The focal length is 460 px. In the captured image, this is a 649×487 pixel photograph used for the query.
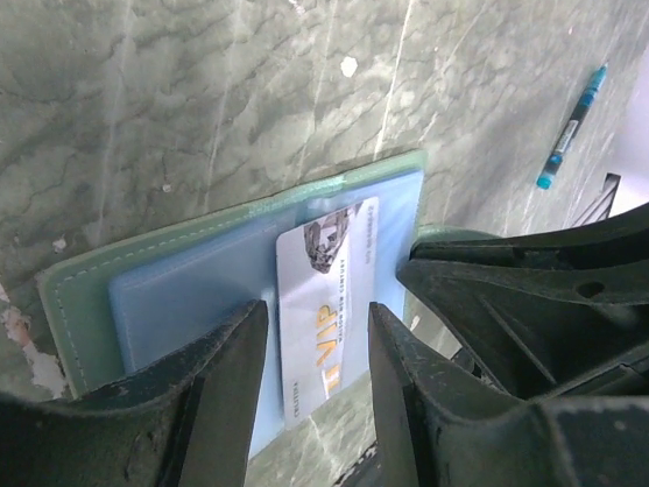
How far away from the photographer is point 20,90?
0.296 feet

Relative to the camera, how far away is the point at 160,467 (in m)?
0.060

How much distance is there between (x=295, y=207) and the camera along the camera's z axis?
154 millimetres

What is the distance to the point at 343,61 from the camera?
15.3cm

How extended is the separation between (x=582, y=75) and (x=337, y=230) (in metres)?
0.290

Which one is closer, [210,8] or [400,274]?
[210,8]

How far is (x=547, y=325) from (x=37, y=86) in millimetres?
183

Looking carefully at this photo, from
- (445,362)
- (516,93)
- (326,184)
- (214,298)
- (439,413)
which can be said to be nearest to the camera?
(439,413)

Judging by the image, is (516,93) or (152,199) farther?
(516,93)

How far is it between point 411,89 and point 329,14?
0.187ft

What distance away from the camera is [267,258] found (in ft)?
0.492

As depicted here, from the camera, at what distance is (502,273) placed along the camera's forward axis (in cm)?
18.1

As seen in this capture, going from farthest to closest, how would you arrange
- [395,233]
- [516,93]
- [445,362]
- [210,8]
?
1. [516,93]
2. [395,233]
3. [210,8]
4. [445,362]

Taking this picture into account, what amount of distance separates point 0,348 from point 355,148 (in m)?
0.125

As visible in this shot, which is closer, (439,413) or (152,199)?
(439,413)

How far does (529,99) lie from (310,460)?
0.248 m

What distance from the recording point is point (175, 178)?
0.398ft

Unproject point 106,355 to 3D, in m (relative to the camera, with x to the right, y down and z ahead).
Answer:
(-0.058, 0.030, 0.121)

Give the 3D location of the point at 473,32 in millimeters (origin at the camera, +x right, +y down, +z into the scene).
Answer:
(68, -96, 208)

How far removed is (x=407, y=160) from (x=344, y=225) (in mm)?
49

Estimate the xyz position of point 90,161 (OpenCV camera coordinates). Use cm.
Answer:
(-5.3, -1.8, 10.4)

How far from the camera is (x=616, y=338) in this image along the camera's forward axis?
6.42 inches

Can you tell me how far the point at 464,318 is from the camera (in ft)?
0.658
